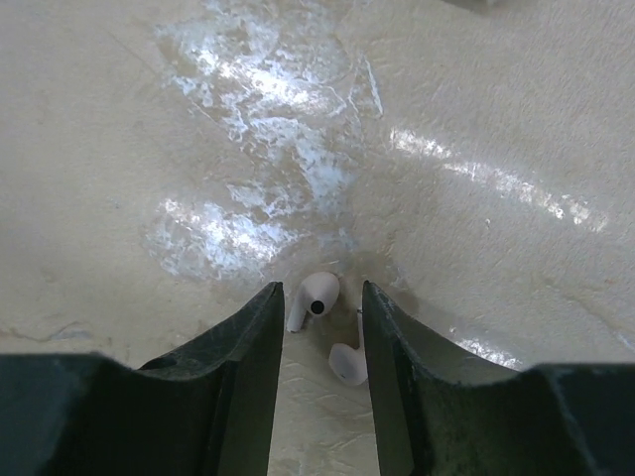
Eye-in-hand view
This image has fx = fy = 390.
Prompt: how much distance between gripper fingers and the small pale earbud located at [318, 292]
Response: 0.6 centimeters

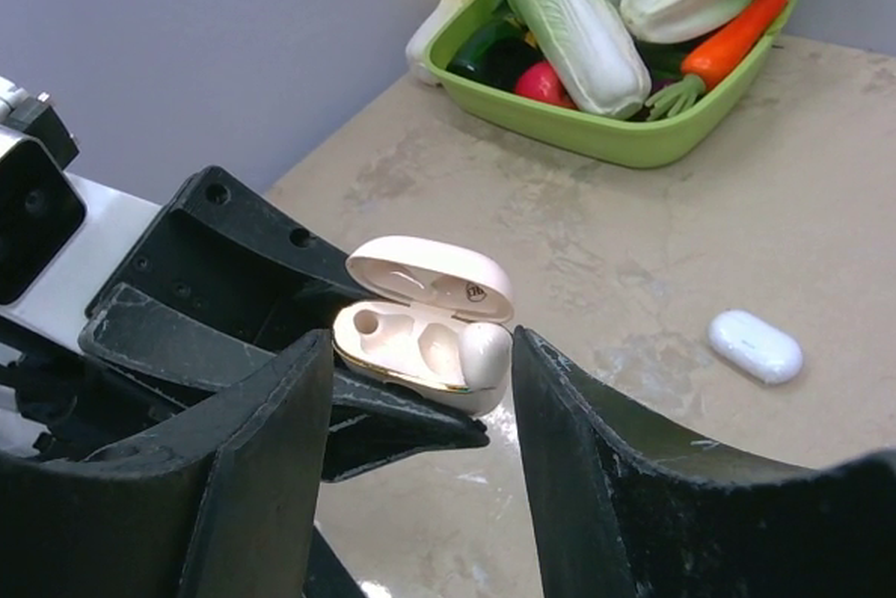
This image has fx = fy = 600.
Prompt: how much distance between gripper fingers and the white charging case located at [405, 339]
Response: 2.5 centimeters

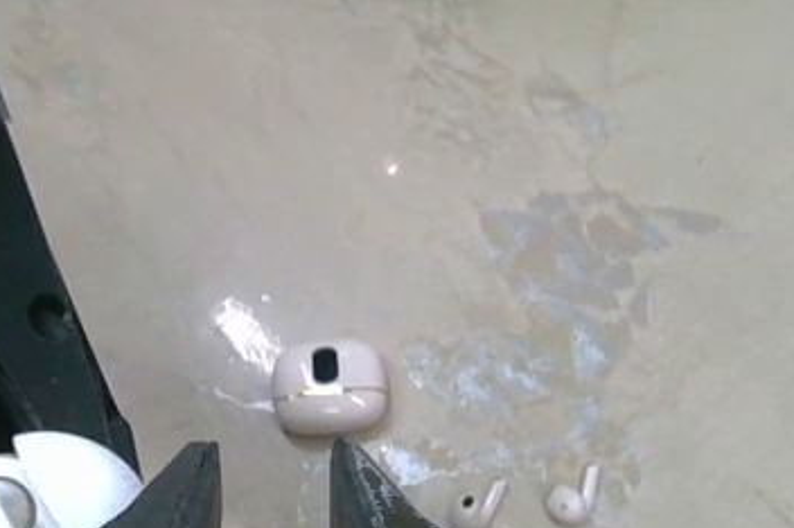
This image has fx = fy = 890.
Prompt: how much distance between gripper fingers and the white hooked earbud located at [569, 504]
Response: 26.9 centimeters

